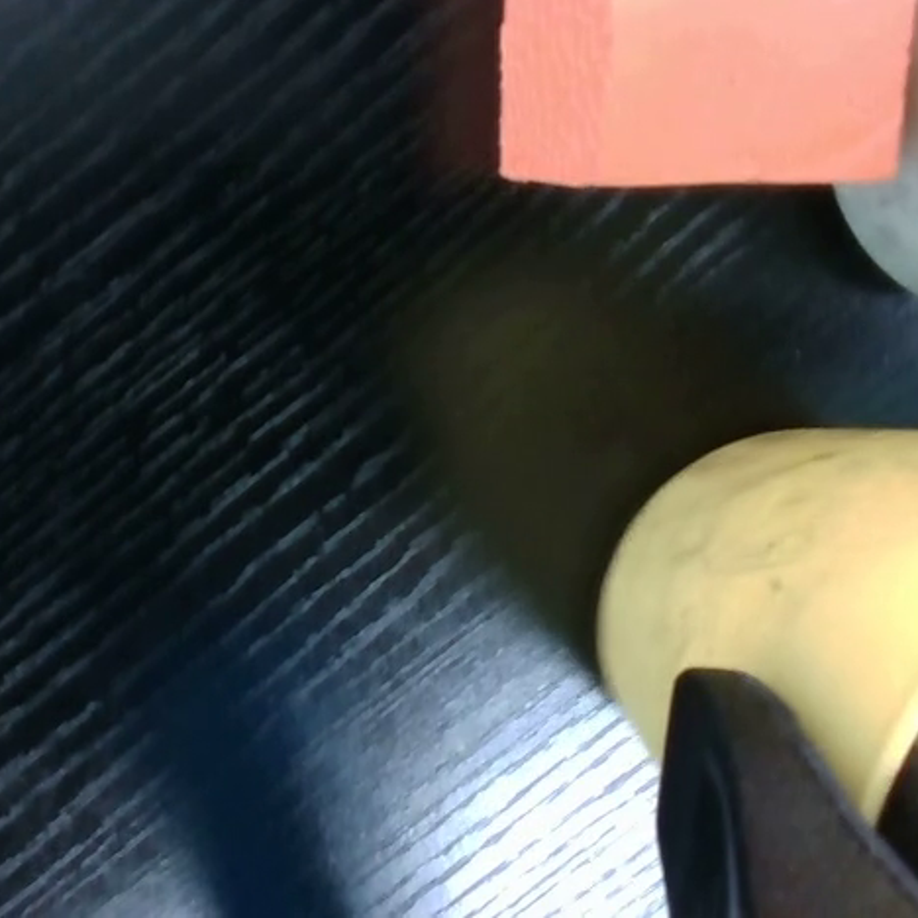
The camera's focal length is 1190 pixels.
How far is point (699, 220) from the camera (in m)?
0.175
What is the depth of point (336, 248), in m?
0.167
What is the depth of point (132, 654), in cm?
17.3
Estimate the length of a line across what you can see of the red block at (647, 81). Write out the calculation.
Physical span ≈ 5.0 cm
Opposite edges: (499, 81), (905, 81)
Span in the image = 905 − 499 = 406 px
